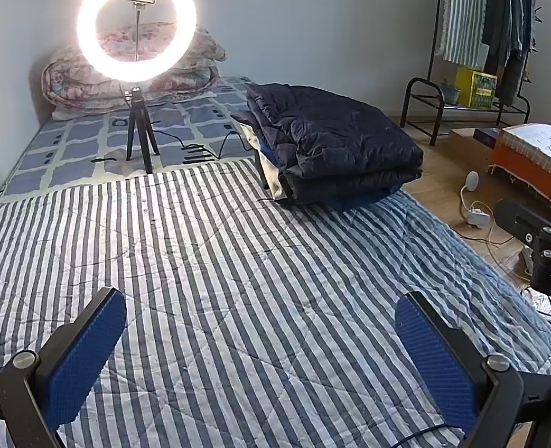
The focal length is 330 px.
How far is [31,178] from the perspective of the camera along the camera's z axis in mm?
696

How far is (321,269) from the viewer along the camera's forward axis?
0.500 m

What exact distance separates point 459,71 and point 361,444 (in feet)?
8.166

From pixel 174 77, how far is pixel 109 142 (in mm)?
461

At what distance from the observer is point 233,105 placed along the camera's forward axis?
1.216 metres

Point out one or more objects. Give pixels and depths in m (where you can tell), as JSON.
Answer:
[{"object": "blue-and-white striped mattress", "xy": [204, 268], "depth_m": 0.479}, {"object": "folded dark navy padded garment", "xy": [336, 146], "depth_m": 0.531}, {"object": "tripod", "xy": [138, 25]}]

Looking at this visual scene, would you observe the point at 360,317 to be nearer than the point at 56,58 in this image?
Yes

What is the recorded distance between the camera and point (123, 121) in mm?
1047

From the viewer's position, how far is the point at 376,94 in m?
2.106

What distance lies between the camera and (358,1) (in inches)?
65.13

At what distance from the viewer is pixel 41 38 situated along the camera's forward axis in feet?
2.978

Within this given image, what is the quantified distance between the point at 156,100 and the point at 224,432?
1219 mm

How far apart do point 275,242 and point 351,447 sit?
0.348 meters

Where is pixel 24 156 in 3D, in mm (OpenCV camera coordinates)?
(-808, -206, 803)

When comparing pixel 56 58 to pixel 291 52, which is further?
pixel 291 52

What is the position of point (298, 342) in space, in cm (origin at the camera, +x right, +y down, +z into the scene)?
(3.1, 15.3, 40.0)

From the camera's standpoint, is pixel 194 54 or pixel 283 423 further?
pixel 194 54

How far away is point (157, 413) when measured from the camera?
0.979 feet
